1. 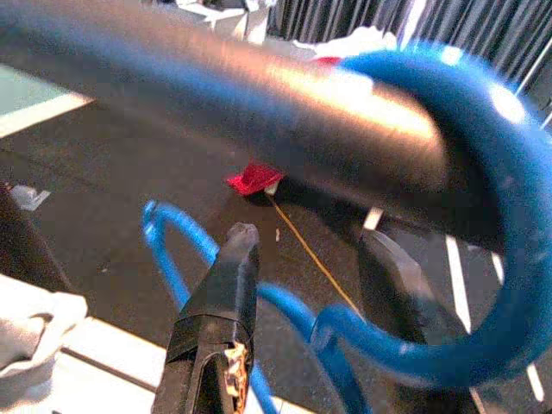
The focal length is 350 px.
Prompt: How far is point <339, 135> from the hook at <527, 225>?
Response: about 1.5 inches

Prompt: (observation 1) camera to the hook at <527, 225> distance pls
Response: about 2.5 inches

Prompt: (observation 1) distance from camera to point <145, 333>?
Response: about 35.7 inches

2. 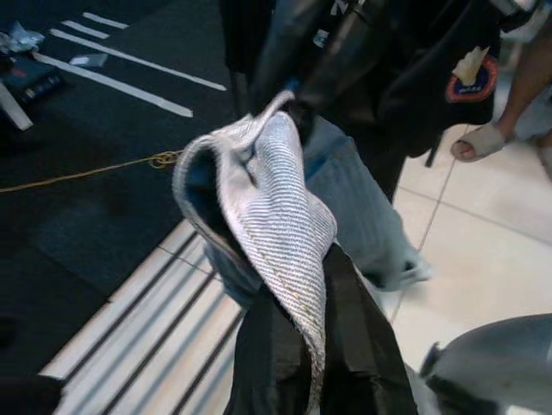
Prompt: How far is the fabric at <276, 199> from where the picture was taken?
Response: about 3.4 inches

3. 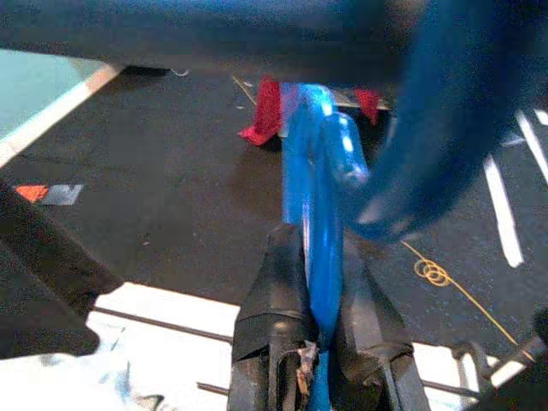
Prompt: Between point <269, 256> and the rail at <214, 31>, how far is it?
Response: about 1.9 inches

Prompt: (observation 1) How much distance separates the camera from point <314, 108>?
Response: about 2.8 inches

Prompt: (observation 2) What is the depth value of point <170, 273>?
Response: about 35.8 inches

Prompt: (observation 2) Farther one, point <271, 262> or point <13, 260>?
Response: point <13, 260>

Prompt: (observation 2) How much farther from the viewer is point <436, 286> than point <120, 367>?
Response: about 5.7 inches

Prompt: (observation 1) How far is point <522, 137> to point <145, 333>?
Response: about 39.1 inches

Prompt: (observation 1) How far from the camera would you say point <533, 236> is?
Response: about 2.5 inches

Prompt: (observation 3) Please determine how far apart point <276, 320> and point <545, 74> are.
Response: about 2.7 inches

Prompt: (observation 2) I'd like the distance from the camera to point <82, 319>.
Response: about 32.5 inches

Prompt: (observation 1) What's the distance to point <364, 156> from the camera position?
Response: about 2.8 inches

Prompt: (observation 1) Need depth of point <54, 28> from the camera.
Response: about 2.9 inches

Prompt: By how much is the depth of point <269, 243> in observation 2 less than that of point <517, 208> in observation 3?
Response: 41.0 inches

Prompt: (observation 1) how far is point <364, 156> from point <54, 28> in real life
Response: about 2.8 inches

